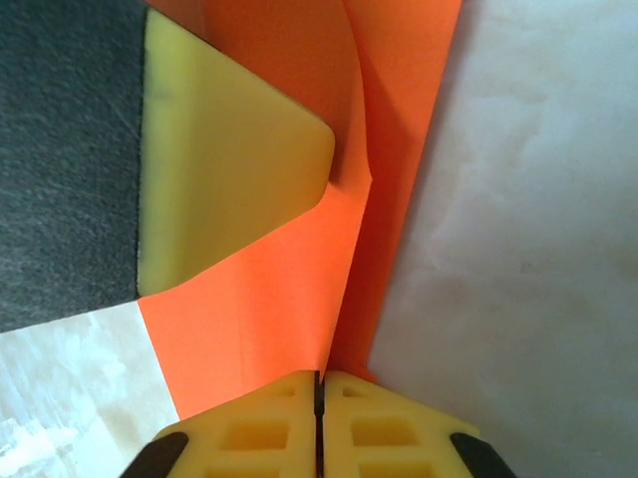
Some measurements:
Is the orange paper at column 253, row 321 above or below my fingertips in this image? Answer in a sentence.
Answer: The orange paper at column 253, row 321 appears above the fingertips in the image.
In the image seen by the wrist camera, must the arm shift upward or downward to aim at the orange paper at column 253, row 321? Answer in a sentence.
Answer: That's a move up.
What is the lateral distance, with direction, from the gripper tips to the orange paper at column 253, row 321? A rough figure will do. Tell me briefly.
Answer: Looks like 2 cm to the left.
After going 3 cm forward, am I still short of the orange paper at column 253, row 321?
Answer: nope
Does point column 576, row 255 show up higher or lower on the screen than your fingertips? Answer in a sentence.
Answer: Point column 576, row 255 is higher in the photo.
